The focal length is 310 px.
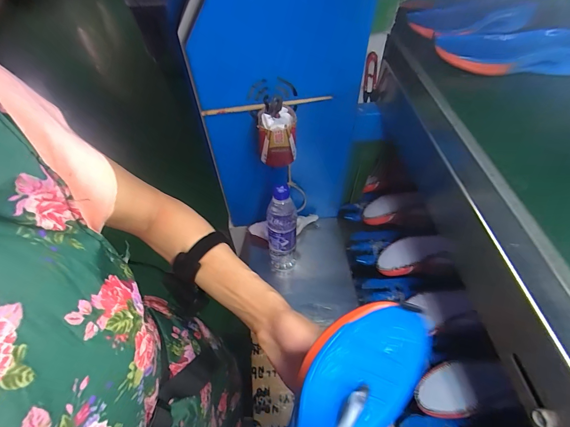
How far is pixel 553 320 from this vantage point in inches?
9.96

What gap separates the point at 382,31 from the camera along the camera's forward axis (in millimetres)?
516

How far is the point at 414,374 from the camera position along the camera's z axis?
11.06 inches

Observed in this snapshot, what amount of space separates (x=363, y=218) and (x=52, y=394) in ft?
2.39

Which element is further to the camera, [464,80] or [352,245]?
[352,245]

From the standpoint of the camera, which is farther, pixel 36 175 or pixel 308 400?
pixel 308 400

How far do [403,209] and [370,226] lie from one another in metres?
0.09

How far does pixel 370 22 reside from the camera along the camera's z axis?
0.51 metres

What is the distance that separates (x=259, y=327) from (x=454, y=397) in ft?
1.41

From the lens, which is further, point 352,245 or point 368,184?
point 368,184

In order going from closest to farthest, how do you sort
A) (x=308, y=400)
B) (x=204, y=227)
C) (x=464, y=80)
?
(x=308, y=400) → (x=204, y=227) → (x=464, y=80)

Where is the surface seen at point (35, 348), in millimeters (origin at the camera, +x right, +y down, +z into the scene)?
(-133, 72, 158)

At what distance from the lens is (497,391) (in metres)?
0.50

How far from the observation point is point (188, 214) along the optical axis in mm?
405

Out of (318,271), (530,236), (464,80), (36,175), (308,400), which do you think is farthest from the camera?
(318,271)

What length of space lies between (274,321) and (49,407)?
0.21m

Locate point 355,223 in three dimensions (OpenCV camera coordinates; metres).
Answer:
(0.192, 0.030, 0.830)

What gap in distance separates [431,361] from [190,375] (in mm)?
498

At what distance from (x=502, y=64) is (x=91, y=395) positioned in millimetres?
638

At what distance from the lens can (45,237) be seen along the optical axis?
0.19 meters

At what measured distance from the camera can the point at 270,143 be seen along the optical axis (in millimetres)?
524

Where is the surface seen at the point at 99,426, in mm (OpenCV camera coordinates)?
(-117, 136, 187)

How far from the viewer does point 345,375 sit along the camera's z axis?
0.28 metres
